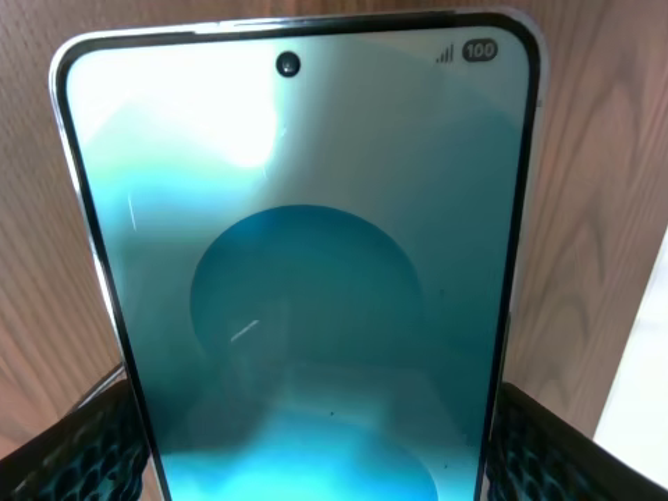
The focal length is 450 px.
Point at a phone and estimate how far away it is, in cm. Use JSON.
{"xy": [298, 150], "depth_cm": 6.9}
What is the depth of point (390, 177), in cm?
7.0
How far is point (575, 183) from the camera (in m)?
0.34
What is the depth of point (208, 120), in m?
0.07
